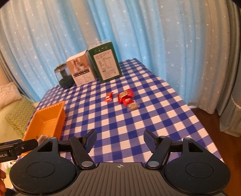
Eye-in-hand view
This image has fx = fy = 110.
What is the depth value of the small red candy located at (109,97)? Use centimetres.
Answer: 47.7
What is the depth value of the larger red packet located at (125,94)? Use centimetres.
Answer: 43.5
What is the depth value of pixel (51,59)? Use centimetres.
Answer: 87.7
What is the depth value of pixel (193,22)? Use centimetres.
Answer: 55.1
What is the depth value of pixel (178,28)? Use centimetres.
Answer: 59.2
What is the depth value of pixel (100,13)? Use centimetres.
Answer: 63.2
